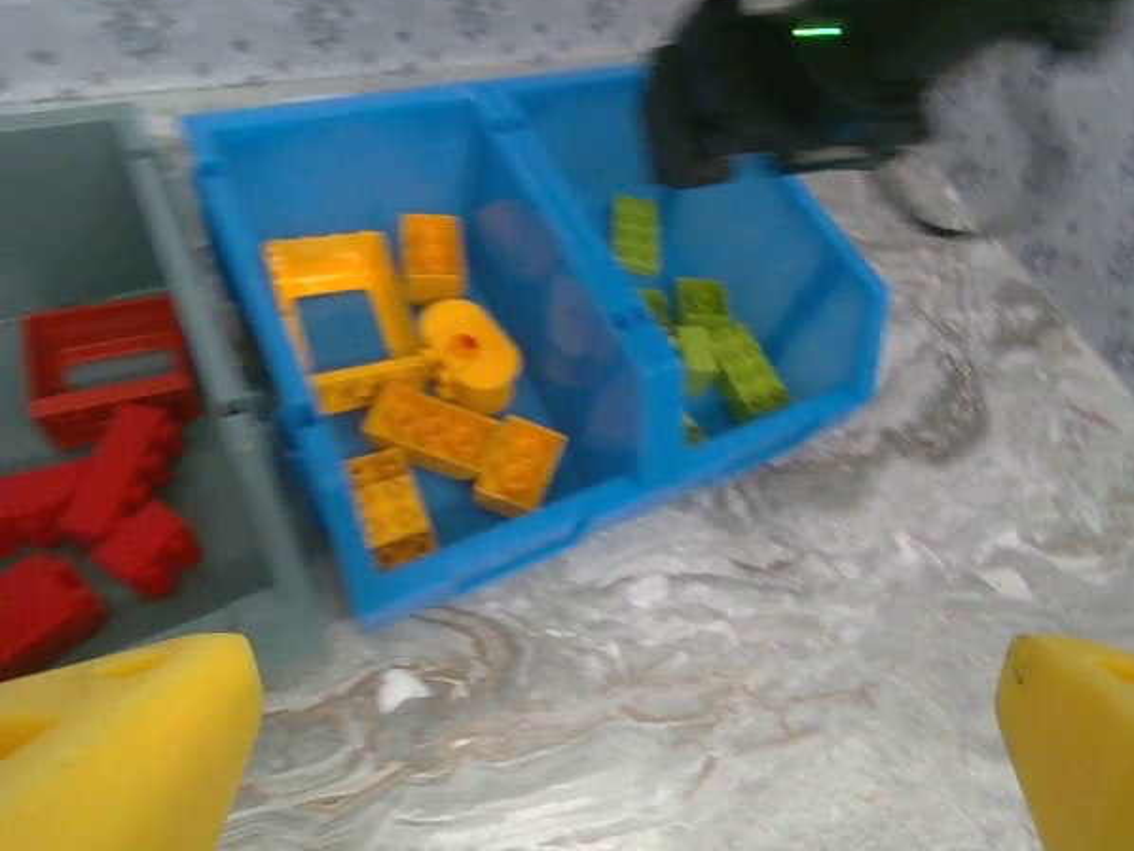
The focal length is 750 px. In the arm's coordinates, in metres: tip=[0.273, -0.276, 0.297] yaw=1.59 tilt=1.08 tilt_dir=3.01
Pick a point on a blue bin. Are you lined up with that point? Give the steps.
Blue bin: at (524, 158)
Going straight down, the gripper lands at: (453, 842)
Error right in the picture ≈ -0.010 m, after correcting for the viewing angle (in raw pixels, the point is right of the landing spot)
Error up in the picture ≈ 0.294 m
Picture right, in the arm's axes = (cos(yaw), sin(yaw)) = (cos(1.59), sin(1.59)) = (-0.019, 1.000)
Picture up, in the arm's axes = (-sin(yaw), cos(yaw)) = (-1.000, -0.019)
Move = error right × picture right + error up × picture up = -0.010 × (-0.019, 1.000) + 0.294 × (-1.000, -0.019) = (-0.294, -0.016) m
Target = tip + move = (0.273, -0.276) + (-0.294, -0.016) = (-0.021, -0.292) m
Length of the move = √((-0.294)² + (-0.016)²) = 0.294 m
Lined up (within 0.02 m)? 0.294 ≥ 0.02, so no
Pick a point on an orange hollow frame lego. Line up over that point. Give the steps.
Orange hollow frame lego: at (327, 264)
Going straight down, the gripper lands at: (453, 842)
Error right in the picture ≈ -0.110 m
Error up in the picture ≈ 0.281 m
Picture right, in the arm's axes = (cos(yaw), sin(yaw)) = (cos(1.59), sin(1.59)) = (-0.019, 1.000)
Picture up, in the arm's axes = (-sin(yaw), cos(yaw)) = (-1.000, -0.019)
Move = error right × picture right + error up × picture up = -0.110 × (-0.019, 1.000) + 0.281 × (-1.000, -0.019) = (-0.279, -0.115) m
Target = tip + move = (0.273, -0.276) + (-0.279, -0.115) = (-0.006, -0.391) m
Length of the move = √((-0.279)² + (-0.115)²) = 0.302 m
Lined up before the move (within 0.02 m)? 0.302 ≥ 0.02, so no
